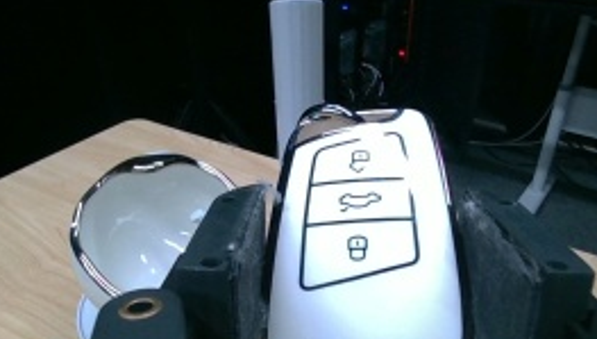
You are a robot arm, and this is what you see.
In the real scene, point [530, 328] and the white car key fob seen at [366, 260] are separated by 3.2 centimetres, point to point.
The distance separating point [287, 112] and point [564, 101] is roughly 148.8 centimetres.
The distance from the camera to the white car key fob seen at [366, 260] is 9.4 centimetres.
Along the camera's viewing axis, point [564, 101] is 145.1 centimetres out.
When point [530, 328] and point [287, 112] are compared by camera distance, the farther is point [287, 112].
